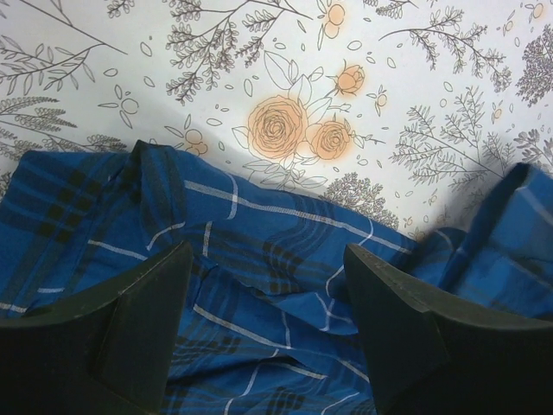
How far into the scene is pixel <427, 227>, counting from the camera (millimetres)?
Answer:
~302 mm.
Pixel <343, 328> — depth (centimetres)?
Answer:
~26.3 cm.
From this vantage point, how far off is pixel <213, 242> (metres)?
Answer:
~0.203 m.
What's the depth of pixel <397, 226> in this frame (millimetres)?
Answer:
~289 mm.
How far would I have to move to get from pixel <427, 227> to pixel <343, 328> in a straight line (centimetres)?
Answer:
~12.0 cm.
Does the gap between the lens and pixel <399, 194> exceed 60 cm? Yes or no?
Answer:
No.
